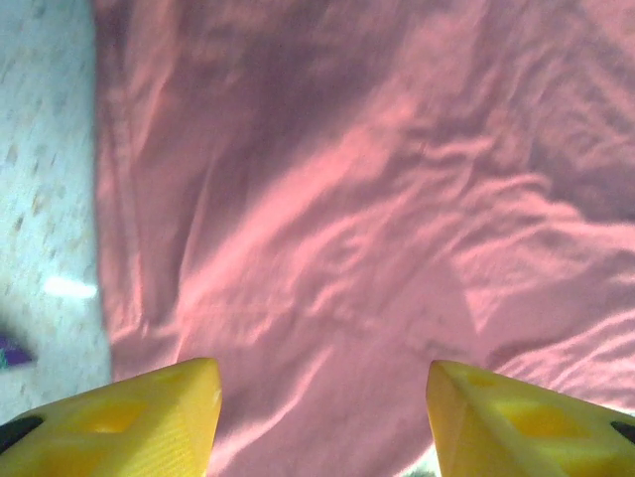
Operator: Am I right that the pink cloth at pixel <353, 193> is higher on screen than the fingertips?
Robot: Yes
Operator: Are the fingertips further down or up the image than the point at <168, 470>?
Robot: Up
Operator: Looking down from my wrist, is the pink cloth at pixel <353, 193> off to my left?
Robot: No
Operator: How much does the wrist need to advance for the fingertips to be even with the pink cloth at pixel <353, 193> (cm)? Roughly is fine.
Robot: 12 cm
